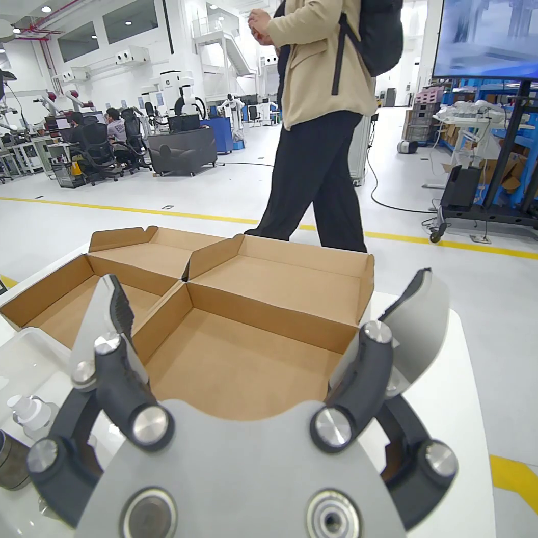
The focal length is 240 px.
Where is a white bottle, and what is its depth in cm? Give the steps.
Position in the image: (33, 413)
Endpoints: (23, 427), (37, 397)
Size in pixels = √((37 − 23)² + (427 − 397)²) = 33 px
Physical size ≈ 3.3 cm
Depth = focal length × physical size / size in pixels = 240 × 3.3 / 33 = 24.0 cm
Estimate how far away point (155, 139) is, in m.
3.443
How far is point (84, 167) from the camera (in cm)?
387.0
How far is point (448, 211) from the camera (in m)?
1.697
